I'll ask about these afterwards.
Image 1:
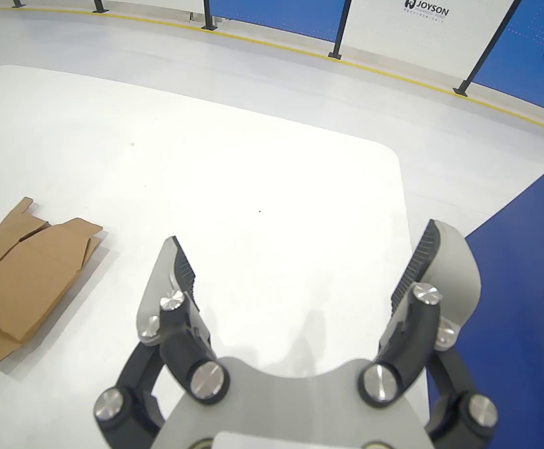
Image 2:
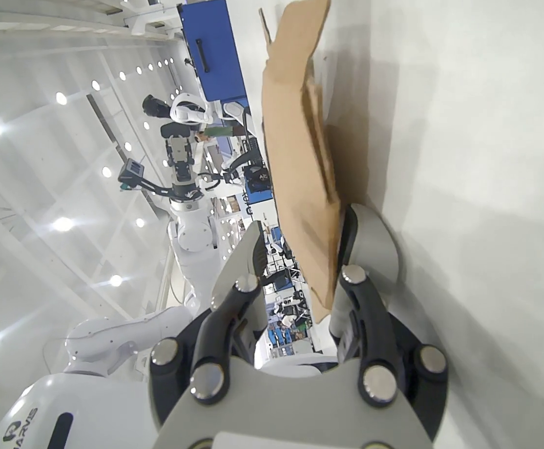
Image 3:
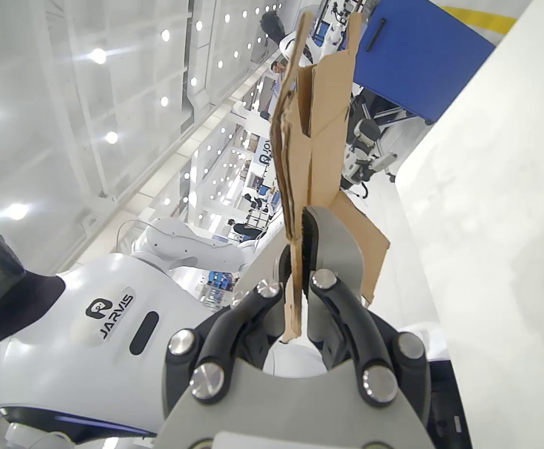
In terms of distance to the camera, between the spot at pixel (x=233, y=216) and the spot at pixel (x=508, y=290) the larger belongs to the spot at pixel (x=233, y=216).
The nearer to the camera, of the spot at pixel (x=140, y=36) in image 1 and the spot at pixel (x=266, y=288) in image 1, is the spot at pixel (x=266, y=288) in image 1.
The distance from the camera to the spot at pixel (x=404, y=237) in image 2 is 0.08 m.
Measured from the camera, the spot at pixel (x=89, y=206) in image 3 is 4.78 m away.
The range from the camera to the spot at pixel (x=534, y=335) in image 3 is 0.24 m.
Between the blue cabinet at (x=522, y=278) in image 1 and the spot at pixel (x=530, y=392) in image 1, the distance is 0.10 m.
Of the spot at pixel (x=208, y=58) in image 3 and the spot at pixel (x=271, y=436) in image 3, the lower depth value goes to the spot at pixel (x=271, y=436) in image 3.
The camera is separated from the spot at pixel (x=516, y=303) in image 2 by 0.04 m.
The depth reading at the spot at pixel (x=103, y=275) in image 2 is 4.91 m.
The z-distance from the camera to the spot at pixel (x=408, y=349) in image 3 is 0.06 m.
